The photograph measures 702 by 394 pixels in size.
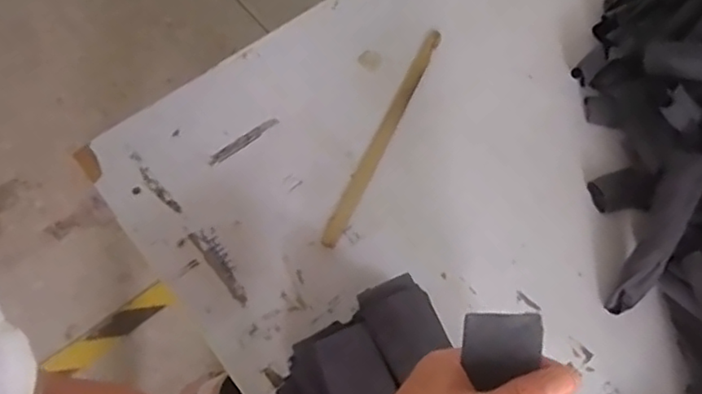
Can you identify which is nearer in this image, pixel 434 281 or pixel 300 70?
pixel 434 281

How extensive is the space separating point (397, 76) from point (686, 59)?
0.272 meters

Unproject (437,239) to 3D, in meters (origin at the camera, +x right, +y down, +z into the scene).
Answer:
(0.081, 0.040, 0.593)

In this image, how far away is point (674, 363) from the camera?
56.2 cm

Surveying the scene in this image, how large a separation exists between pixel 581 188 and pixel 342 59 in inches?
10.87

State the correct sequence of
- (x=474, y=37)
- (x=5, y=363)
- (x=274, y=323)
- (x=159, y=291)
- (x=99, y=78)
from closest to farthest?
(x=5, y=363) → (x=274, y=323) → (x=474, y=37) → (x=159, y=291) → (x=99, y=78)

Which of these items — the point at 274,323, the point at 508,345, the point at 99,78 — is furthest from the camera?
the point at 99,78

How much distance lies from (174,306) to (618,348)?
38.53 inches

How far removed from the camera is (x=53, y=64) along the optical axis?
1.698 m

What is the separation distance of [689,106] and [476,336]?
0.339 m

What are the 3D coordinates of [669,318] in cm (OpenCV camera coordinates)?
(28.8, 11.0, 57.4)

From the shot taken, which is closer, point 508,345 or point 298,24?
point 508,345

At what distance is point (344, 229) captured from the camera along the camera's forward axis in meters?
0.590

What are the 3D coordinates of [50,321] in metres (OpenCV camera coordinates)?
(-0.608, 0.253, 1.279)

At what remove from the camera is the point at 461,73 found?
0.661 metres

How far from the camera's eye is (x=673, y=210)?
54.5 cm

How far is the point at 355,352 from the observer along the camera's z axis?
0.473 metres

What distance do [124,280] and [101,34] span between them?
729 mm

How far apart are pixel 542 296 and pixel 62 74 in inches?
60.11

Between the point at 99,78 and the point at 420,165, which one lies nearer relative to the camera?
the point at 420,165

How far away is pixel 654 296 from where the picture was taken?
0.581 metres

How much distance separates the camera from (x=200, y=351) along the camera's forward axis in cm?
127.5

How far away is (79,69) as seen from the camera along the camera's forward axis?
1.711 m
